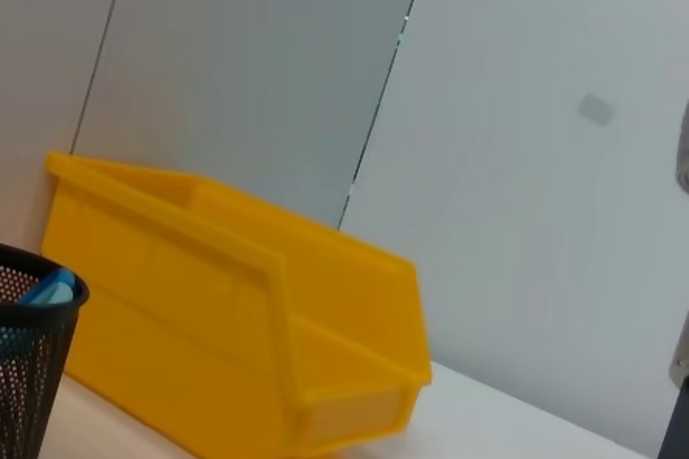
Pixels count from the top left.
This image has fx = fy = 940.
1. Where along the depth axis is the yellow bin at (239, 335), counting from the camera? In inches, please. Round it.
Approximately 18 inches
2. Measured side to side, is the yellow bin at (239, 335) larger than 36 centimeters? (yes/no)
No
